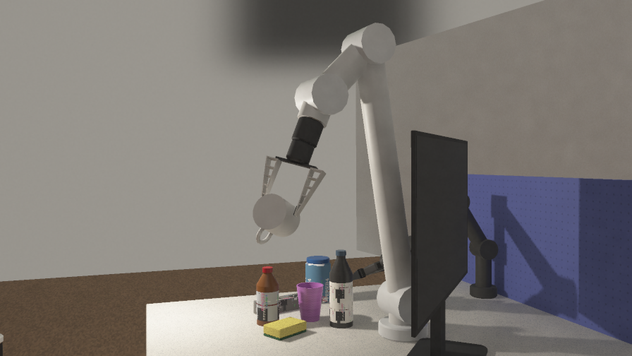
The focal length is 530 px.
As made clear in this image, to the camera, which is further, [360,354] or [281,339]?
[281,339]

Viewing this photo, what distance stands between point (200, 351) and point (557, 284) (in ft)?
3.439

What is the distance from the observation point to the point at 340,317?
149.1 cm

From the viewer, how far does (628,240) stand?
1350mm

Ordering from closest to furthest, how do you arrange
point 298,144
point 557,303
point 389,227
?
point 298,144, point 389,227, point 557,303

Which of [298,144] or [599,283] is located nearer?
[298,144]

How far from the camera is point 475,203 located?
6.502ft

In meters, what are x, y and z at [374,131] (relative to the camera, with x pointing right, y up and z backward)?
(0.150, 0.120, -1.357)

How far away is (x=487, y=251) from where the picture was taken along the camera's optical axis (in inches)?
70.76

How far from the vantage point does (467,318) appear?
5.187ft

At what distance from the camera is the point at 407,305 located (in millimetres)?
1376

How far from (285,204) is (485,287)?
92.3 centimetres

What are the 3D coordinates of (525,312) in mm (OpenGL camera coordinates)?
(643, -413, -1635)

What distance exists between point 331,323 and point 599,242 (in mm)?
762

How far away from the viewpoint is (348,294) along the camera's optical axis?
149.6 centimetres

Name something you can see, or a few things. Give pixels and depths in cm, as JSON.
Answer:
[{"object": "bottle", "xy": [341, 292], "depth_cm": 148.8}, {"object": "jar", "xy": [319, 273], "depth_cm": 174.3}, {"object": "mug", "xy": [274, 217], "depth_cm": 123.0}]

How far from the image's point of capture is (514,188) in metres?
1.767

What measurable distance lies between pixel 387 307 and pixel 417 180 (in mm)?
561
